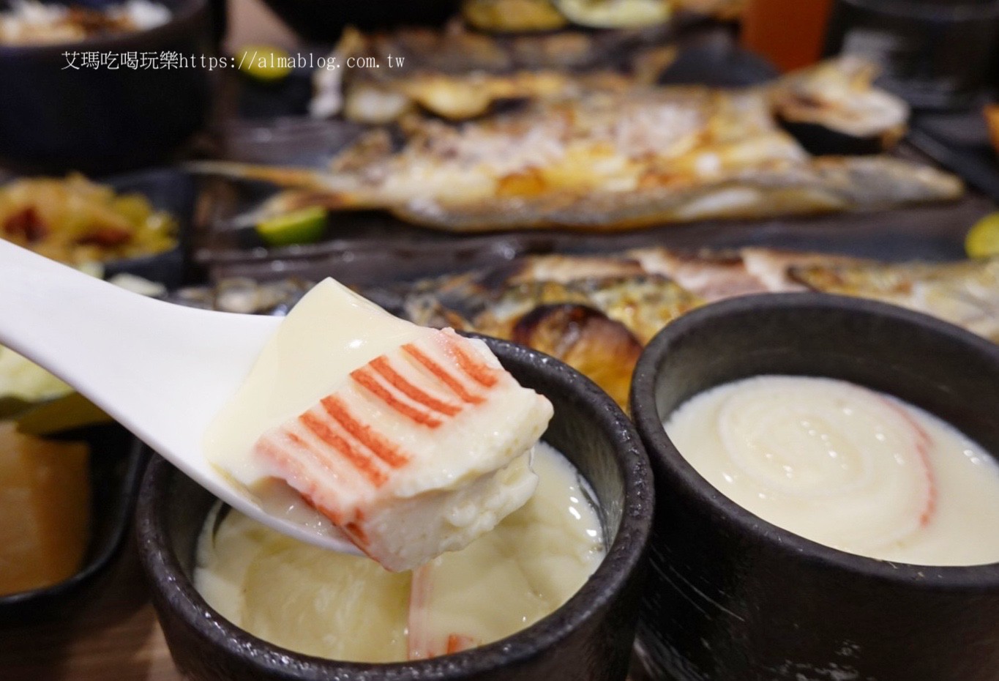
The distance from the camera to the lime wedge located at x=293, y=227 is fifteen inches.
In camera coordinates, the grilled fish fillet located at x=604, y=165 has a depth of eighteen inches.
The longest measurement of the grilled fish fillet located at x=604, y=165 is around twelve inches.
